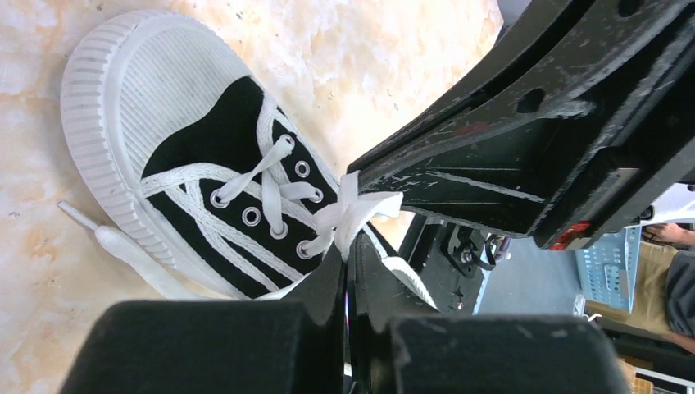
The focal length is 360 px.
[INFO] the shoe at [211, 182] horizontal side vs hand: Left
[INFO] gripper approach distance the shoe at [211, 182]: 2.4 cm
